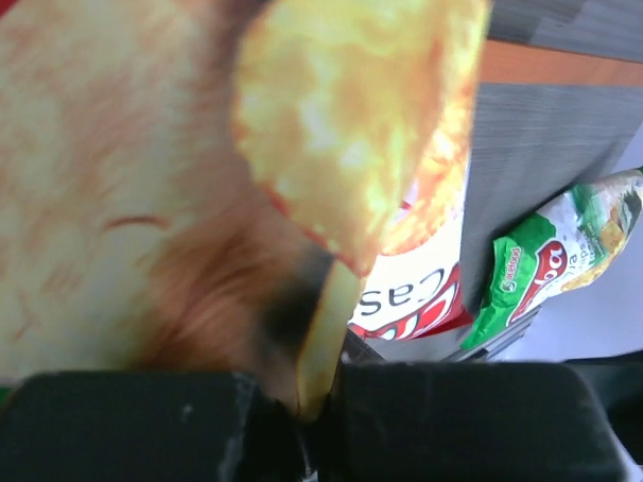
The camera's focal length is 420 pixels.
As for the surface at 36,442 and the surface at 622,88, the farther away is the surface at 622,88.
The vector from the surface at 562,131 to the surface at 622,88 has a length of 11.8cm.
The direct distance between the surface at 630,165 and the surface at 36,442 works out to 74.9cm.
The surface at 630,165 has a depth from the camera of 59.9cm.
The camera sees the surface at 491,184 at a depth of 34.4cm.
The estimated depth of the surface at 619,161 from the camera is 59.1cm.
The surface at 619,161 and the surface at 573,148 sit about 22.9cm from each other.
